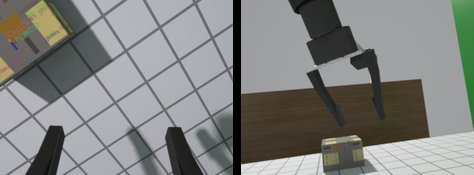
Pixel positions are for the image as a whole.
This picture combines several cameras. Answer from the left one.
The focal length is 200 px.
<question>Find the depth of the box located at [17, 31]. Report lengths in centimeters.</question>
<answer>15.9 cm</answer>
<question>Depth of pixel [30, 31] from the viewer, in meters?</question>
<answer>0.160 m</answer>
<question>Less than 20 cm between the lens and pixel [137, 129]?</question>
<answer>no</answer>
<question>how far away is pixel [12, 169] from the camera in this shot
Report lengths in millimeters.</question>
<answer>262 mm</answer>
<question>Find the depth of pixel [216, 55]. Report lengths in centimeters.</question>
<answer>24.3 cm</answer>
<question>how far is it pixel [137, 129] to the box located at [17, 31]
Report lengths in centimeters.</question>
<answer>18.3 cm</answer>
